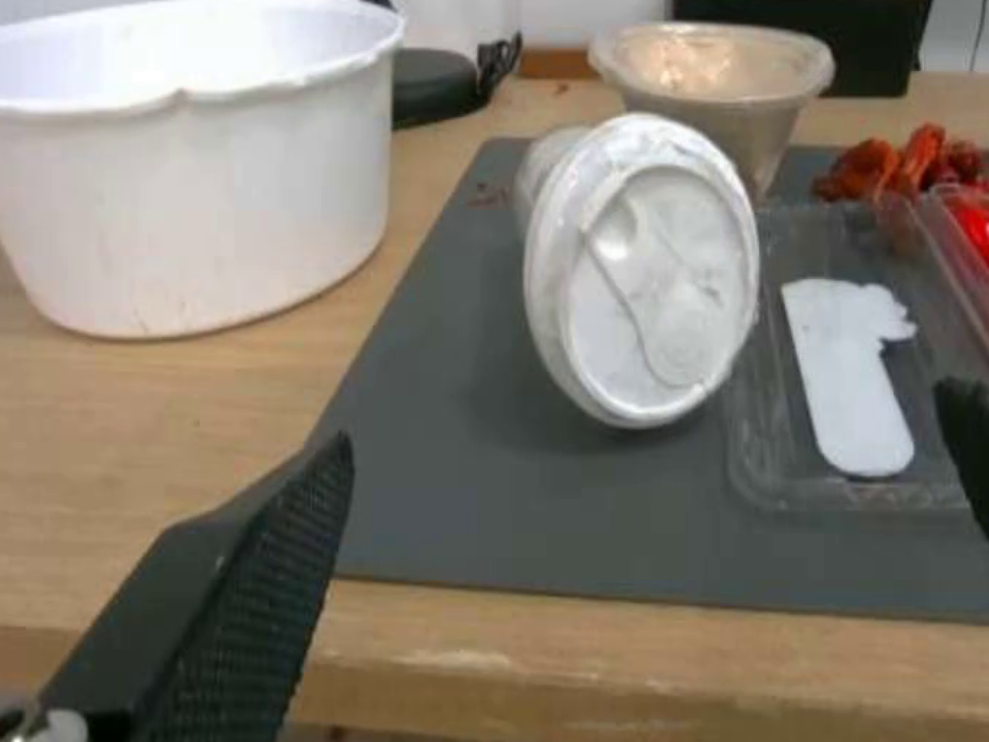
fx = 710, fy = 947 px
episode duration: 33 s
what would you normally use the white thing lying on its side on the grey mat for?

It's a lidded cup, normally used for holding a drink.

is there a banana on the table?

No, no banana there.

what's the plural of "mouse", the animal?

mice

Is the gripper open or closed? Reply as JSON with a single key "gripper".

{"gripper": "open"}

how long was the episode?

33 s

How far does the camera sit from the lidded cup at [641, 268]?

243 mm.

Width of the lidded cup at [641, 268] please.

84 mm.

